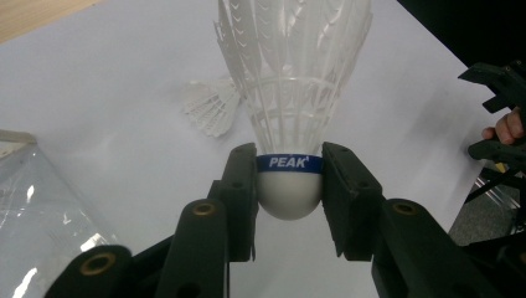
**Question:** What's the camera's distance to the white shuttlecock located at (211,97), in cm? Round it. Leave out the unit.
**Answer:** 31

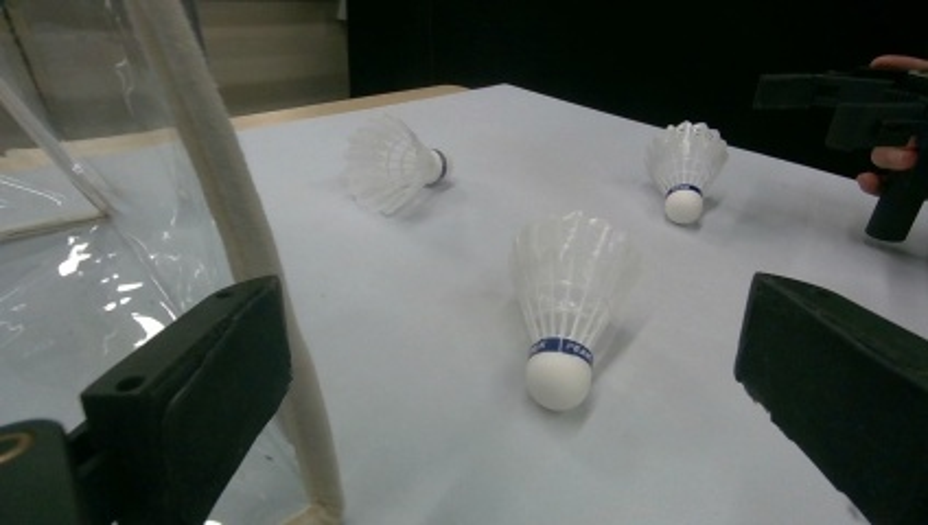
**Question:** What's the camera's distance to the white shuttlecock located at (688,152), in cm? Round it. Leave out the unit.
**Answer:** 36

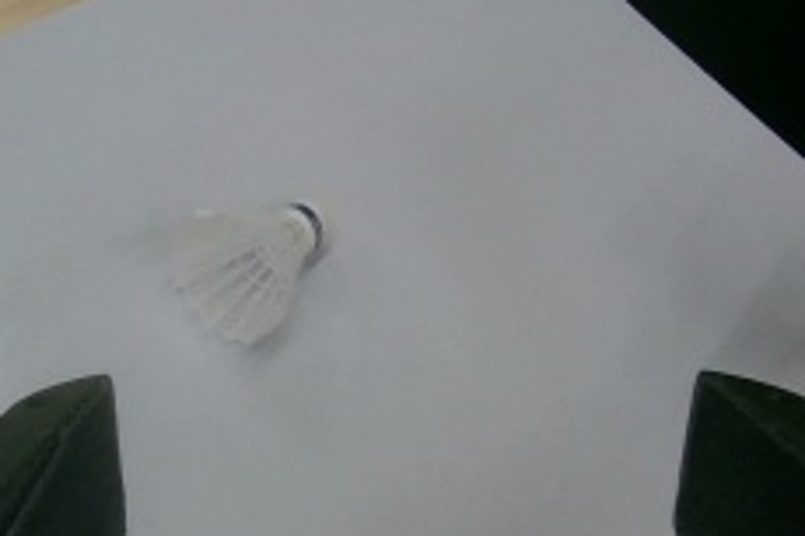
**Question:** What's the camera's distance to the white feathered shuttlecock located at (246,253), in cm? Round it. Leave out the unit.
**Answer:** 38

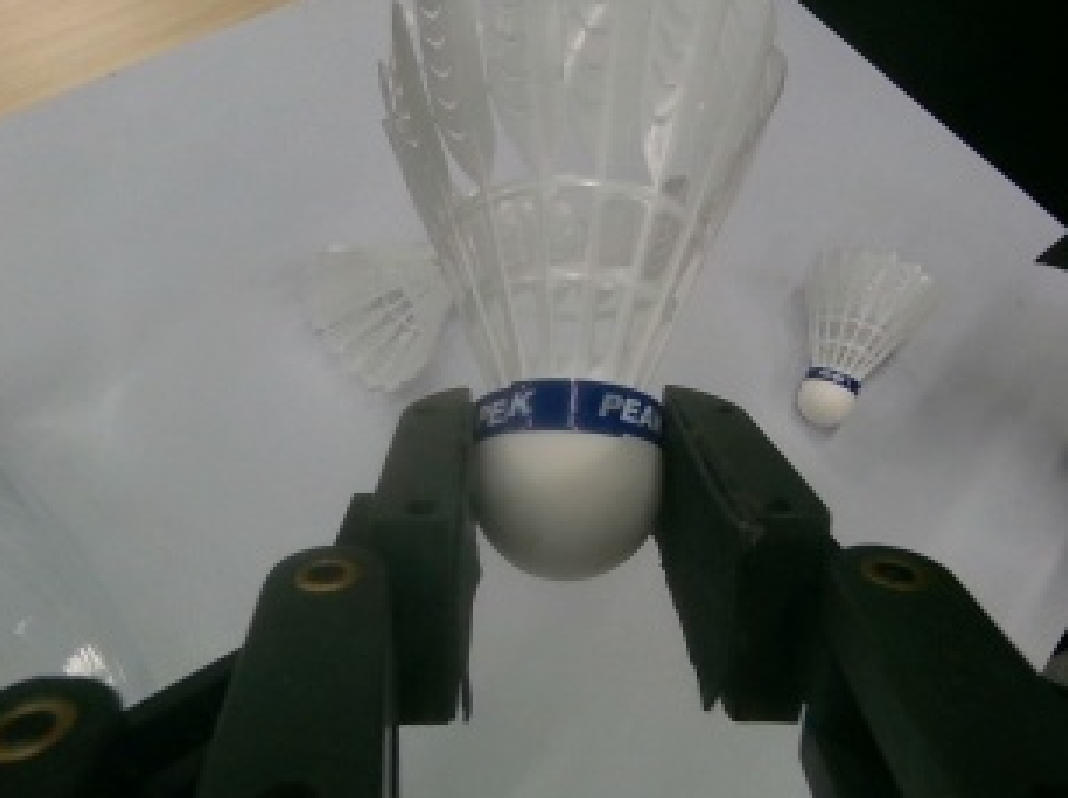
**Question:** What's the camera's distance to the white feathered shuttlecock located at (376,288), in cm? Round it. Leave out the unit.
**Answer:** 34

